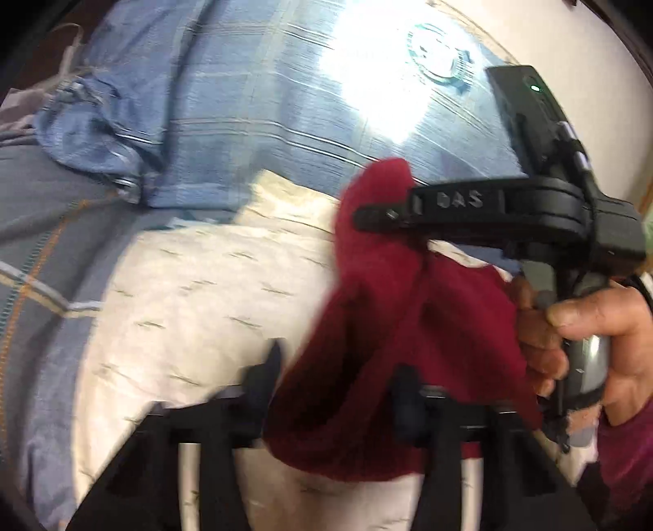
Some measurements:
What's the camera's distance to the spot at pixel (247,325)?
7.3 inches, roughly.
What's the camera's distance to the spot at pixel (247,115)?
10.5 inches, roughly.
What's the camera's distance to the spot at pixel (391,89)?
11.4 inches, roughly.
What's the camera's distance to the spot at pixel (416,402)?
3.0 inches, roughly.
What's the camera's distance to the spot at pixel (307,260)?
10.4 inches, roughly.
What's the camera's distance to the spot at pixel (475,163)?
14.4 inches, roughly.
